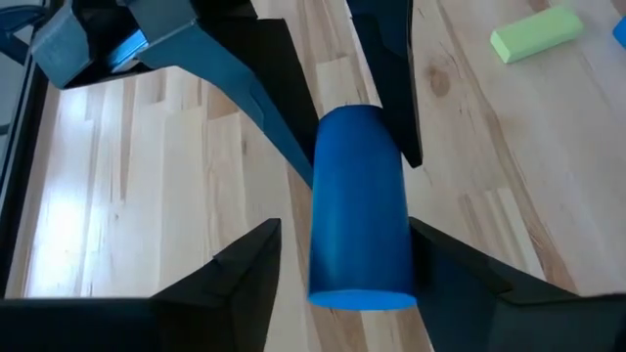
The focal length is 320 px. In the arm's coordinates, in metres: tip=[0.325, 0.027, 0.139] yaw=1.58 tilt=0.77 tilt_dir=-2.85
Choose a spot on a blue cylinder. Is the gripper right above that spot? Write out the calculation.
Blue cylinder: at (362, 253)
Going straight down, the gripper lands at: (344, 234)
Gap right in the picture ≈ 0.010 m
Gap up in the picture ≈ -0.011 m
Picture right, in the arm's axes = (cos(yaw), sin(yaw)) = (cos(1.58), sin(1.58)) = (-0.009, 1.000)
Picture up, in the arm's axes = (-sin(yaw), cos(yaw)) = (-1.000, -0.009)
Move = gap right * picture right + gap up * picture up = 0.010 * (-0.009, 1.000) + (-0.011) * (-1.000, -0.009) = (0.011, 0.010) m
Target = tip + move = (0.325, 0.027) + (0.011, 0.010) = (0.336, 0.037) m
Length of the move = sqrt(0.011^2 + 0.010^2) = 0.015 m
Lined up (within 0.02 m)? 0.015 < 0.02, so yes
